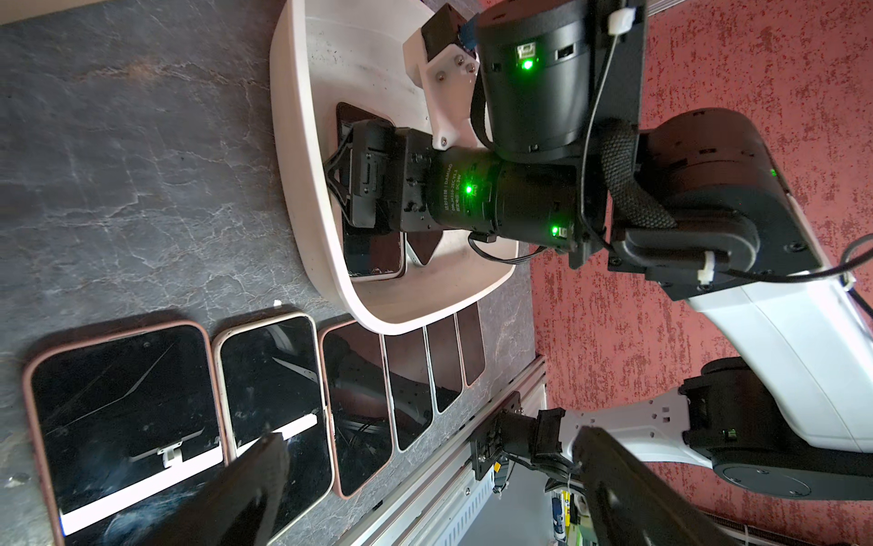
lateral offset of the phone located at (374, 249) from the gripper fingers?
(A) 6.0 cm to the right (B) 6.0 cm to the left
(B) 6.0 cm to the left
